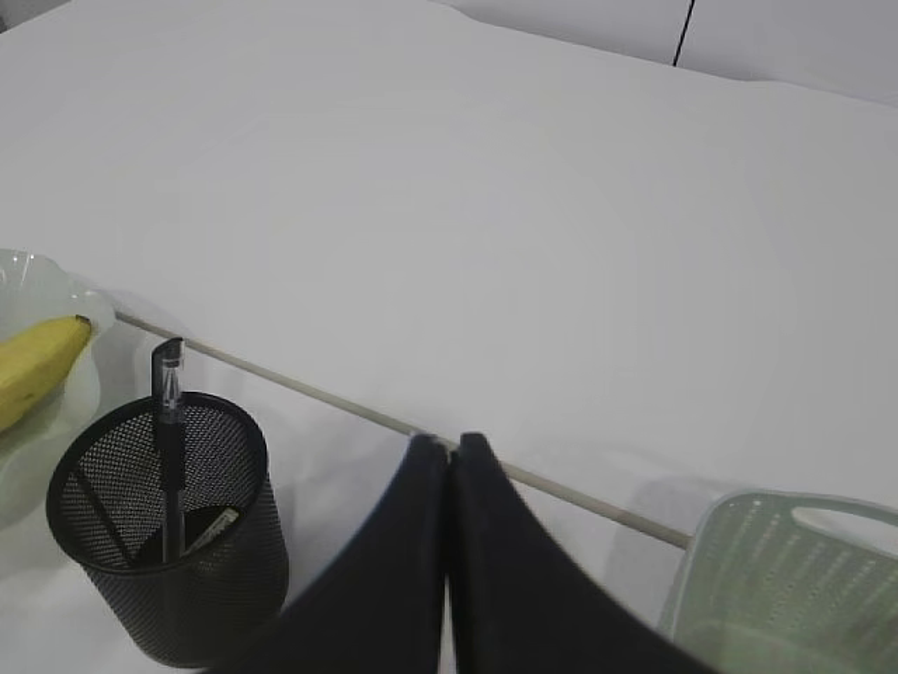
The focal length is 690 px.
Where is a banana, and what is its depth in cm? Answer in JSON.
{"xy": [37, 368], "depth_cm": 38.9}
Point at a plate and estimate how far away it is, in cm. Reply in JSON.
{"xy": [28, 273], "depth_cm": 43.8}
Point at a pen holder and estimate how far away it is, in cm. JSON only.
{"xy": [166, 527], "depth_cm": 30.7}
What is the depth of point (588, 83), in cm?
75.0
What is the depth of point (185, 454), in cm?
30.4
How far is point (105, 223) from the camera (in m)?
0.55
